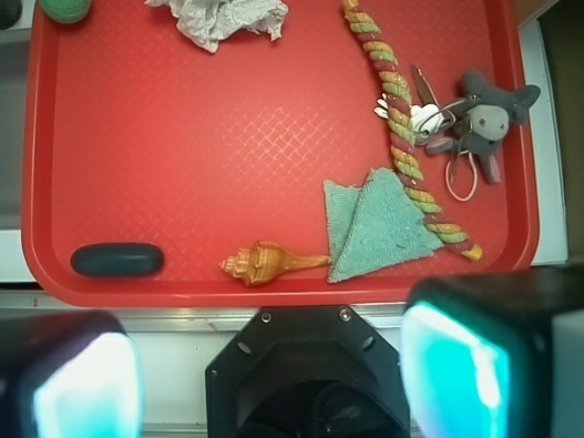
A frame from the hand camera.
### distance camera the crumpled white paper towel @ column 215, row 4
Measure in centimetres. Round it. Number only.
28

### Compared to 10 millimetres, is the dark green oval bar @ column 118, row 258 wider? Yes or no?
Yes

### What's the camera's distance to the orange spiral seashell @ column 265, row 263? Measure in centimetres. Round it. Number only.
25

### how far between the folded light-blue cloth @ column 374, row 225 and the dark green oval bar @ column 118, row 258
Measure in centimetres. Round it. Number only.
19

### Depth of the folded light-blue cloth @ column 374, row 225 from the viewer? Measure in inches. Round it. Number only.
11

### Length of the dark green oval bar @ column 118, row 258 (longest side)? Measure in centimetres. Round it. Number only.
7

